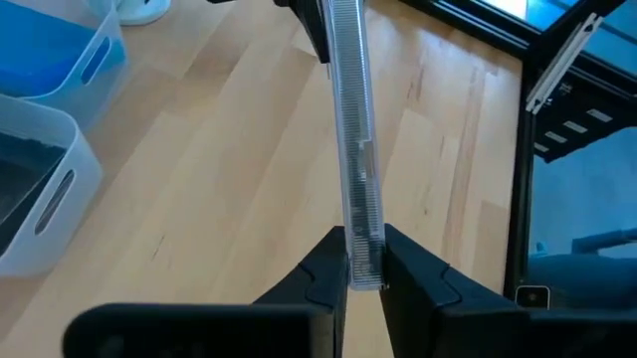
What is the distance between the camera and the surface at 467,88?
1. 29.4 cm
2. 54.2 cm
2.
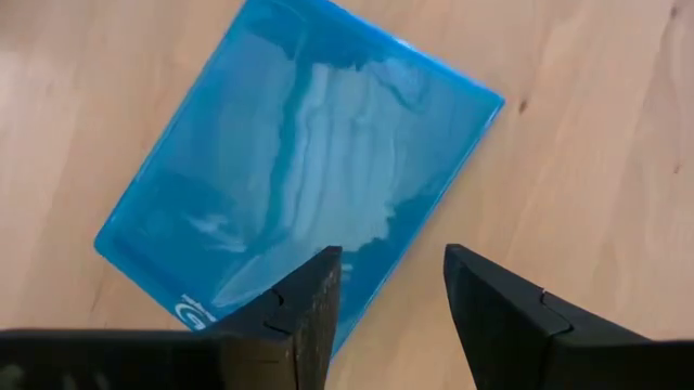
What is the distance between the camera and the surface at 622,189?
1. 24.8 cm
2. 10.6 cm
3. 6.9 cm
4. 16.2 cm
4.
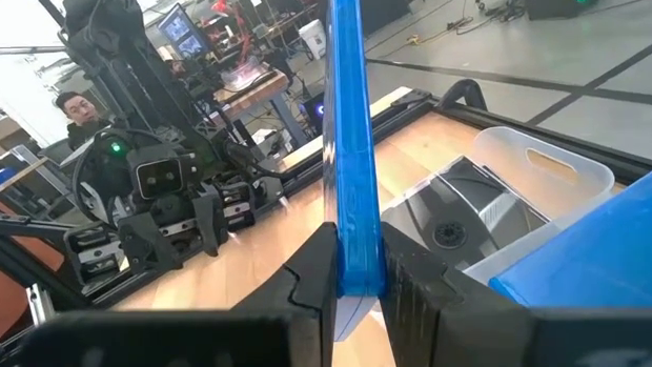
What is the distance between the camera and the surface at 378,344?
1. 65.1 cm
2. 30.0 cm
2.
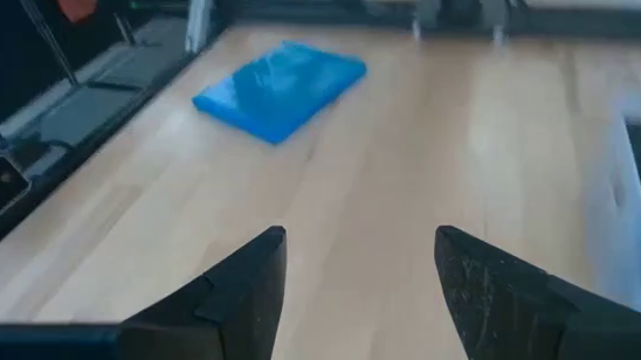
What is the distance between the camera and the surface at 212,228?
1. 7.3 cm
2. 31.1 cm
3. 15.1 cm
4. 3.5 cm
2.
